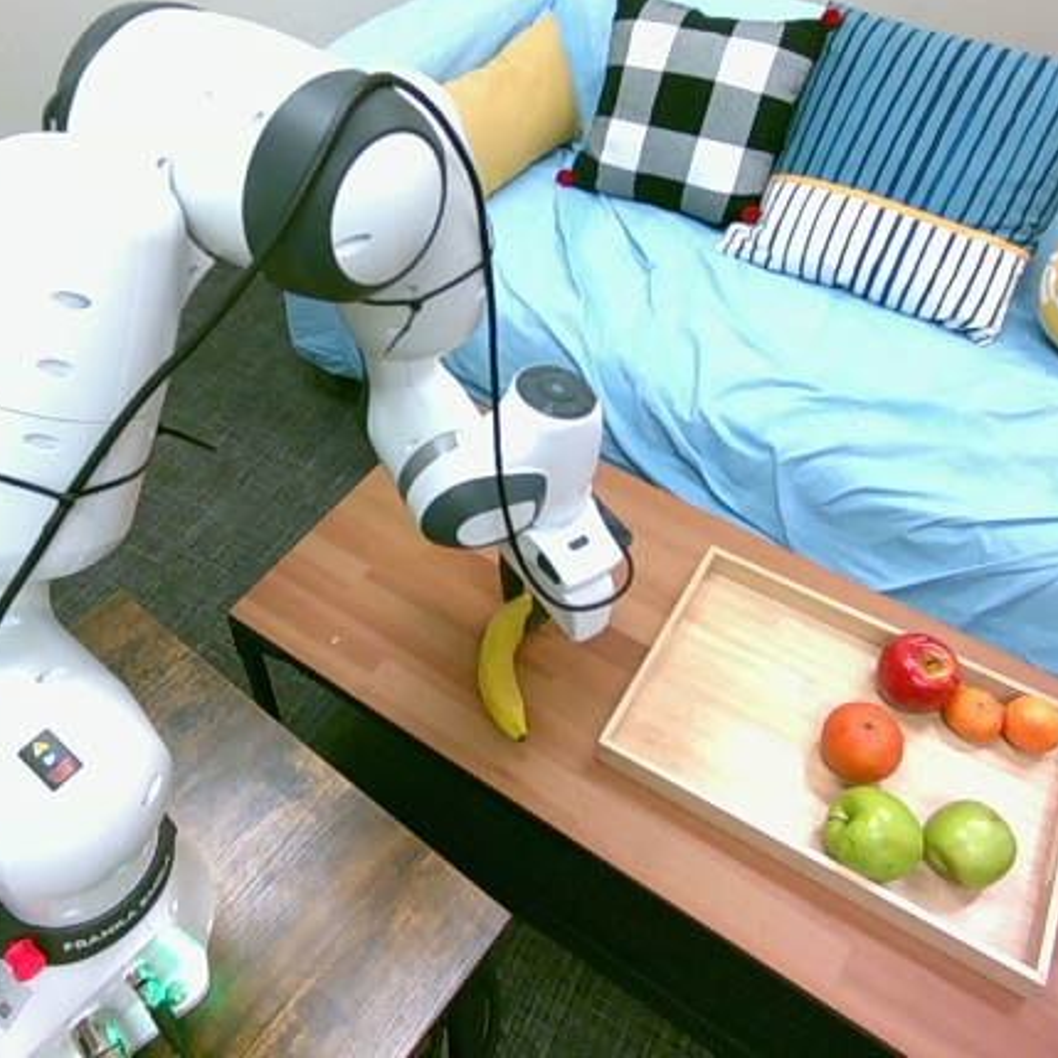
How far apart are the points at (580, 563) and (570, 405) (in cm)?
16.2
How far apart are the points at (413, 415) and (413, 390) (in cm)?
2.2
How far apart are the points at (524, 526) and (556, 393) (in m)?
0.113
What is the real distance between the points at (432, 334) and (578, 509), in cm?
33.0
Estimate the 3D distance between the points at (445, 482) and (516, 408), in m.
0.084
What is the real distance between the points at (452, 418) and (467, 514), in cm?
9.2
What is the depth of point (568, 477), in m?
0.841
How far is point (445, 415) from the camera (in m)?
0.837
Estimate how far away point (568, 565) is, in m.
0.886
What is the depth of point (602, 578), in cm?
91.0
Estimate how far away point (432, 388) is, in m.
0.849
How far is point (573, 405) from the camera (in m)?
0.803
